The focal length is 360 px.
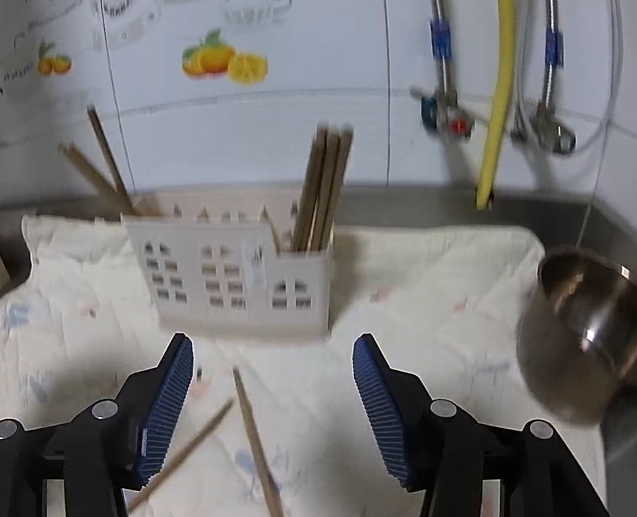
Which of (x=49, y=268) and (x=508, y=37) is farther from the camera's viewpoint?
(x=49, y=268)

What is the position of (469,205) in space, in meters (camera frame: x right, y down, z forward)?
(0.185, -0.062, 0.404)

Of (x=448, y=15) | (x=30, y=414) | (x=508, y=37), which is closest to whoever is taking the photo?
(x=30, y=414)

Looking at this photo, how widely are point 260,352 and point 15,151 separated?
0.493 m

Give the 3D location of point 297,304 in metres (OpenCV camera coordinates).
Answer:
(-0.019, 0.043, 0.331)

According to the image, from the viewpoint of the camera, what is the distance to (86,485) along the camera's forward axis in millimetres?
46

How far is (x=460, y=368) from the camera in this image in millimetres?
321

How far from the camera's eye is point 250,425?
0.893 feet

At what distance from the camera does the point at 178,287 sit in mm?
330

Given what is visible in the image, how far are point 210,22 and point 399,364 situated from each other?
0.409 meters

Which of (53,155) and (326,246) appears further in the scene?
(53,155)

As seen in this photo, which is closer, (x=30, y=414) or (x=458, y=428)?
(x=458, y=428)

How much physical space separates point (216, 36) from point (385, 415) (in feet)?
1.287

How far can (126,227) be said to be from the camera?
297 millimetres

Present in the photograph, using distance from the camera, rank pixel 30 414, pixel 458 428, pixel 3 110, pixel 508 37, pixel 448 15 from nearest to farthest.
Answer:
pixel 458 428, pixel 30 414, pixel 508 37, pixel 448 15, pixel 3 110

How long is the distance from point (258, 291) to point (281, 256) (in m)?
0.045

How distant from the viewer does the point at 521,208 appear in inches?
15.71

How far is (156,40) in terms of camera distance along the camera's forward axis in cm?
32.3

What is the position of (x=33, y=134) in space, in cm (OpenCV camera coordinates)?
(-41.2, -18.6, 37.6)

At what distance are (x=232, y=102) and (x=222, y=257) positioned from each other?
7.49 inches

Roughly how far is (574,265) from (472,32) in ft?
0.910

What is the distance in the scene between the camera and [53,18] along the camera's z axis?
0.939 ft

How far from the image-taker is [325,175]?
0.711 feet
